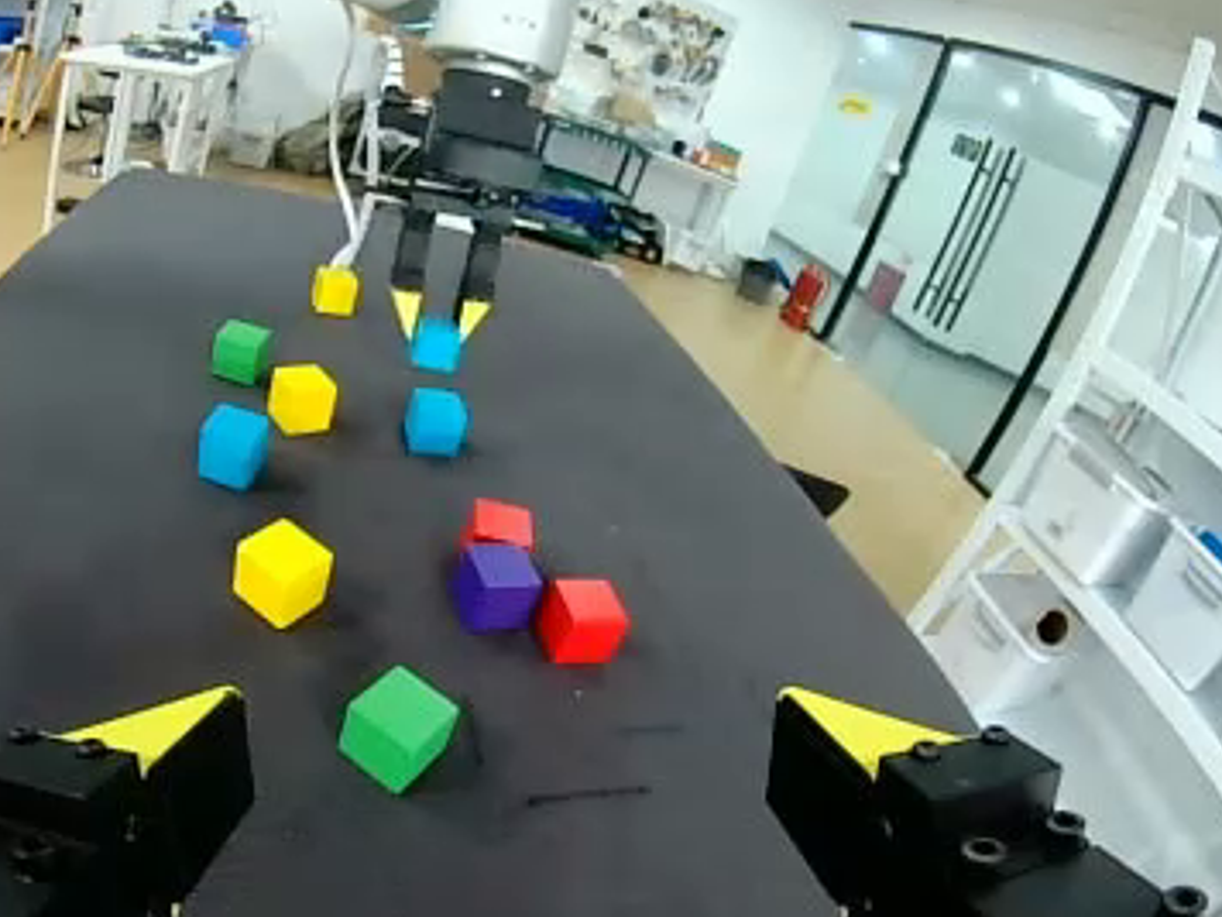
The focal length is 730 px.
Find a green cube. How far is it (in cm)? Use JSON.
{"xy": [396, 729], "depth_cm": 23.7}
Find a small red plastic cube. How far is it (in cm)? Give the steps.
Position in the image: (578, 609)
Opposite edges: (537, 623), (629, 623)
Size in the image = 629 − 537 = 92 px
Actual size ≈ 4.4 cm
Distance = focal length × actual size / size in the image = 730 × 4.4 / 92 = 34.9 cm
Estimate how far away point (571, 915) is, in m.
0.22
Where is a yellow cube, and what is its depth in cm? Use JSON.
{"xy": [283, 571], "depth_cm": 28.3}
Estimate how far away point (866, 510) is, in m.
2.58
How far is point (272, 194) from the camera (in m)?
0.84
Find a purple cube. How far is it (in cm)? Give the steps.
Position in the image: (496, 575)
Opposite edges: (496, 544), (496, 630)
Size in the image = 630 − 544 = 86 px
Actual size ≈ 4.1 cm
Distance = focal length × actual size / size in the image = 730 × 4.1 / 86 = 34.8 cm
